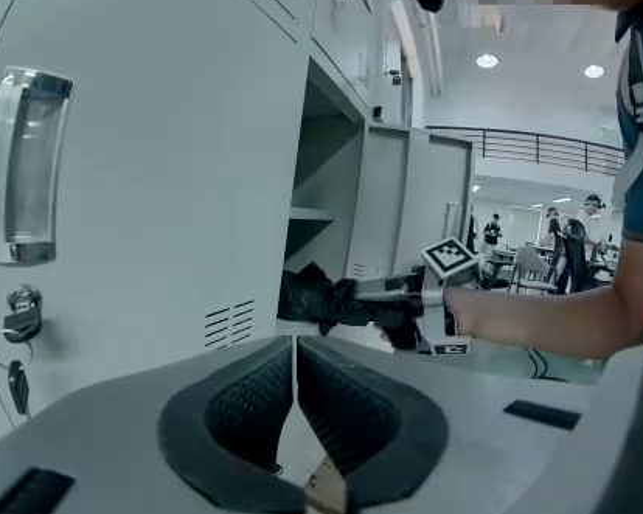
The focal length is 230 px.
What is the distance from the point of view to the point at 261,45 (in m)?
0.191

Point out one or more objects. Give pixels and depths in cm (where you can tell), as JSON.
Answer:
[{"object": "handle", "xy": [25, 184]}, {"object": "umbrella", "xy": [331, 295], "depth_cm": 40.3}]

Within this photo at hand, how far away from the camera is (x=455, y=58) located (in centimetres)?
428.6

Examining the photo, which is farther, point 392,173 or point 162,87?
point 392,173

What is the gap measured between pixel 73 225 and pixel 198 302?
12.7cm

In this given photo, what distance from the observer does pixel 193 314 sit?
0.204 metres

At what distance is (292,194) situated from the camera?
2.047 ft

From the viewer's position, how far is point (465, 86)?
486.6 cm

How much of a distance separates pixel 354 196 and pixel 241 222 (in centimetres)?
37.4

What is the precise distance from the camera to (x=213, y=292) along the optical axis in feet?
0.722

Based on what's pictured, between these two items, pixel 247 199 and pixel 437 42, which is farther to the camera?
pixel 437 42

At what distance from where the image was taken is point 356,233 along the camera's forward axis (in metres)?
0.549

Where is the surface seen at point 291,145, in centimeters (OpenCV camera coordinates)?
(-3.7, -14.3, 27.7)

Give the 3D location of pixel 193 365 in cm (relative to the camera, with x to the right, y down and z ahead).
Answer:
(-4.6, 4.2, 7.6)

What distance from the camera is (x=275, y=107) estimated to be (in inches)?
9.29

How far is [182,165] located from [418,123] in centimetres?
670.2

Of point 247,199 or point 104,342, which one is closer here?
point 104,342

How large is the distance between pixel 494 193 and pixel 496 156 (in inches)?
45.09
